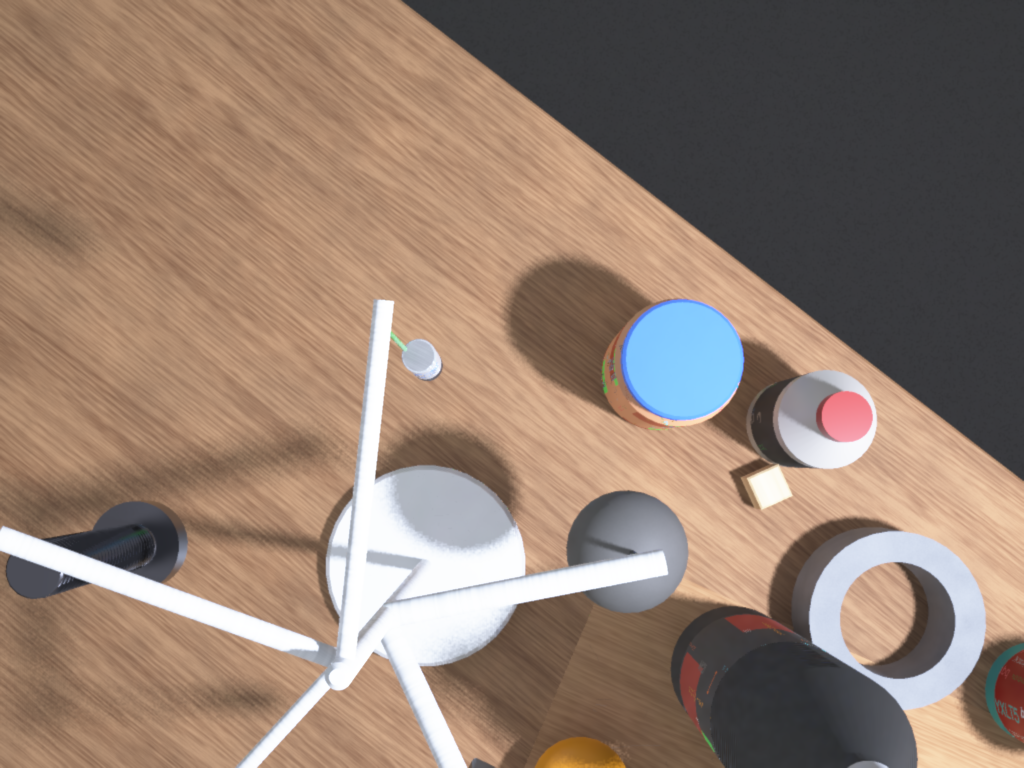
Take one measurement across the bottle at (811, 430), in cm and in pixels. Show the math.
Physical size ≈ 5.9 cm
Endpoints: (811, 372), (811, 467)
Size in pixels = 467 - 372 = 95 px
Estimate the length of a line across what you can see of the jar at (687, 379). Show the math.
Physical size ≈ 7.6 cm
Endpoints: (627, 324), (720, 410)
Size in pixels = √((720 - 627)² + (410 - 324)²) = 127 px
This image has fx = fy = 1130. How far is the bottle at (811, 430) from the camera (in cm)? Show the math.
Distance = focal length × physical size / size in pixels = 1130 × 5.9 / 95 = 70.2 cm
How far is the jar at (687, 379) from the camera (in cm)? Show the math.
Distance = focal length × physical size / size in pixels = 1130 × 7.6 / 127 = 67.6 cm
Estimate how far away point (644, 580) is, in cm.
59.1
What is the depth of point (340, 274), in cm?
80.4
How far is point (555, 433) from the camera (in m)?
0.797
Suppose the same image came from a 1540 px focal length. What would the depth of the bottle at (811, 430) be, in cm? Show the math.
Distance = focal length × physical size / size in pixels = 1540 × 5.9 / 95 = 95.6 cm
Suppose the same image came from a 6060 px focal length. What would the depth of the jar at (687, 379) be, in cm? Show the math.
Distance = focal length × physical size / size in pixels = 6060 × 7.6 / 127 = 362.6 cm
